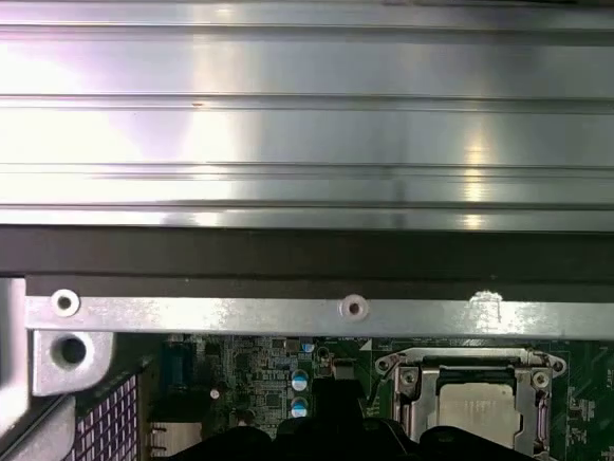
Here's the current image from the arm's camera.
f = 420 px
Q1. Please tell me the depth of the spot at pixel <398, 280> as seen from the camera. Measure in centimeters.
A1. about 7.2cm

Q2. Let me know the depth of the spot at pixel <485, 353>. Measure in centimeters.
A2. about 22.2cm

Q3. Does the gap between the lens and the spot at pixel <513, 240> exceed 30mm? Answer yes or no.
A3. yes

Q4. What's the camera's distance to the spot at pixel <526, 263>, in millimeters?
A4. about 72mm

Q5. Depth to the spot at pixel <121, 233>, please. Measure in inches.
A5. about 2.9in

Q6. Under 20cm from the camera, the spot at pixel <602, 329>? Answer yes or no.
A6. yes

